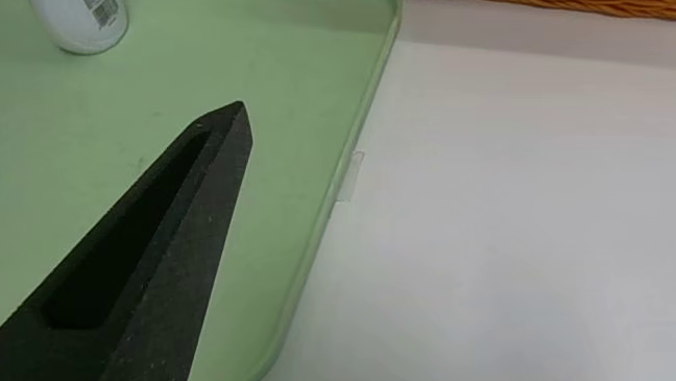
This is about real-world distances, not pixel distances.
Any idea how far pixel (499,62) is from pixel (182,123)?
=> That's roughly 0.175 metres.
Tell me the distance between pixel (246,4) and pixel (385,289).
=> My estimate is 0.218 metres.
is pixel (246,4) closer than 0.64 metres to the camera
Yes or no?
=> yes
